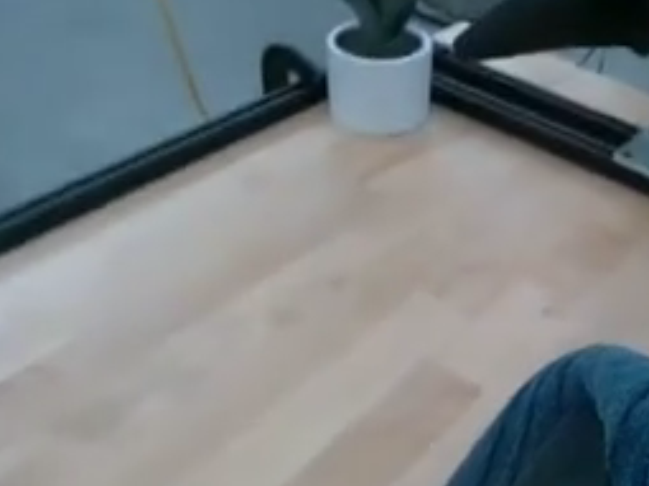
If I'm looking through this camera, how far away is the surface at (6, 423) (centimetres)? 53.1
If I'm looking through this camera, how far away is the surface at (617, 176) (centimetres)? 72.0
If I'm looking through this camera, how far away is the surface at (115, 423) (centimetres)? 52.6
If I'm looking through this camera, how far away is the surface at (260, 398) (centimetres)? 53.6
